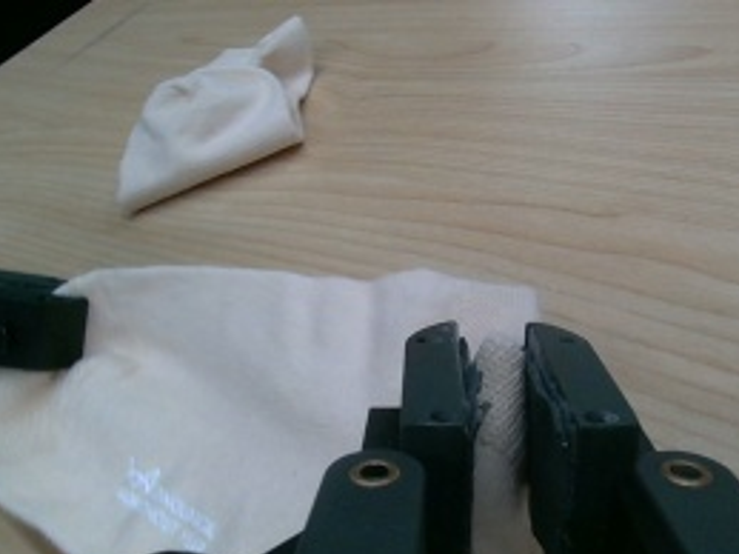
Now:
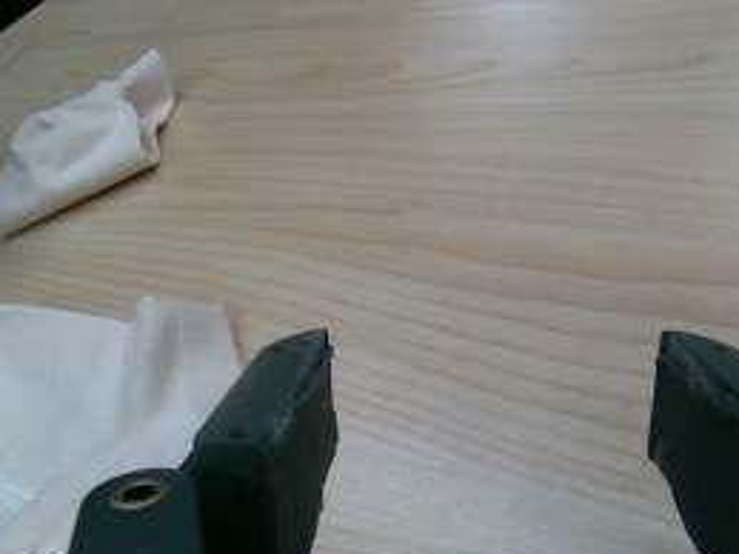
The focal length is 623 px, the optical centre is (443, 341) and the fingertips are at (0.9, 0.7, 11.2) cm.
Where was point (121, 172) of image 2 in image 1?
[265, 148]
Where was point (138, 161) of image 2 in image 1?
[286, 137]
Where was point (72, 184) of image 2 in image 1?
[213, 158]
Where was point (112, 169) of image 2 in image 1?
[257, 145]
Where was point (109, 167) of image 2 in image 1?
[254, 141]
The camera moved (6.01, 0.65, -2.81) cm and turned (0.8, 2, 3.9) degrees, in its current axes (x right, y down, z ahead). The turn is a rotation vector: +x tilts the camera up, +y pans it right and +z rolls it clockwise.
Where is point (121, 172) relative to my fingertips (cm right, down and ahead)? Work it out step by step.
Match in image 1: (265, 148)
Lens distortion: small
Corrected for the turn = (265, 148) rotated by (-0.8, -2, -3.9) degrees = (229, 169)
Disparity in x = 229 - 121 = 108 px
Pixels from centre = 229 - 443 = -214 px
Depth = (focal length * move right - pixels from centre * move ahead) / disparity = (623 * 6.01 - (-214) * (-2.81)) / 108 = (3744.23 - 601.34) / 108 = 3142.89 / 108 = 29.1 cm
Right of the camera: about -15.2 cm
Down from the camera: about -8.0 cm
Offset = (right, down, depth) - fingertips = (-15.2, -8.0, 29.1) - (0.9, 0.7, 11.2) = (-16.1, -8.7, 17.9) cm
Is that point where the fingertips would close? no
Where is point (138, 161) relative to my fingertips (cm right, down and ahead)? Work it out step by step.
Match in image 1: (286, 137)
Lens distortion: small
Corrected for the turn = (286, 137) rotated by (-0.8, -2, -3.9) degrees = (250, 157)
Disparity in x = 250 - 138 = 112 px
Pixels from centre = 250 - 443 = -193 px
Depth = (focal length * move right - pixels from centre * move ahead) / disparity = (623 * 6.01 - (-193) * (-2.81)) / 112 = (3744.23 - 542.33) / 112 = 3201.9 / 112 = 28.6 cm
Right of the camera: about -14.2 cm
Down from the camera: about -8.4 cm
Offset = (right, down, depth) - fingertips = (-14.2, -8.4, 28.6) - (0.9, 0.7, 11.2) = (-15.1, -9.1, 17.4) cm
Is that point where the fingertips would close? no
